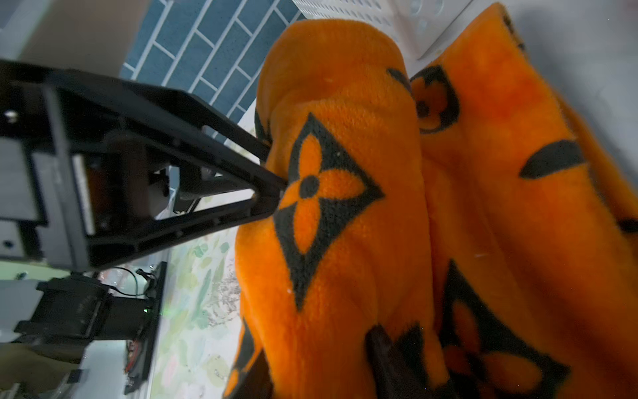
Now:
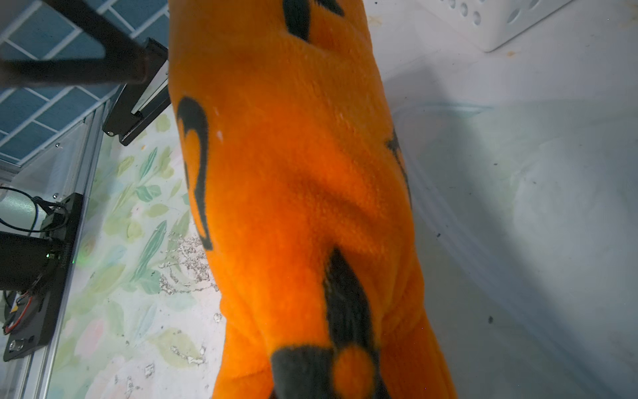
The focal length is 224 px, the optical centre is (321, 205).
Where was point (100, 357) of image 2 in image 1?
[174, 385]
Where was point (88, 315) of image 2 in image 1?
[168, 352]
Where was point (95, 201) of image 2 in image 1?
[172, 265]
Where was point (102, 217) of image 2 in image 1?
[176, 276]
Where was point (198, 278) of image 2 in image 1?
[229, 310]
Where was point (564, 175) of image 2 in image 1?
hidden
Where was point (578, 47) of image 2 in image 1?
hidden
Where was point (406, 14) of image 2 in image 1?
hidden
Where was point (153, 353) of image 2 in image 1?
[203, 377]
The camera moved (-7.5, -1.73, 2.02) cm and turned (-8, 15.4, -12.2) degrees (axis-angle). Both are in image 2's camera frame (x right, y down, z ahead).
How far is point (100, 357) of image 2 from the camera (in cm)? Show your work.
Same point in image 1: (174, 385)
Lens distortion: small, but non-square pixels can throw off triangulation
Depth by eye ≈ 22.6 cm
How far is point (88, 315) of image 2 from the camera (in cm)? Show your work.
Same point in image 1: (168, 352)
Lens distortion: small, but non-square pixels can throw off triangulation
Depth by eye ≈ 25.5 cm
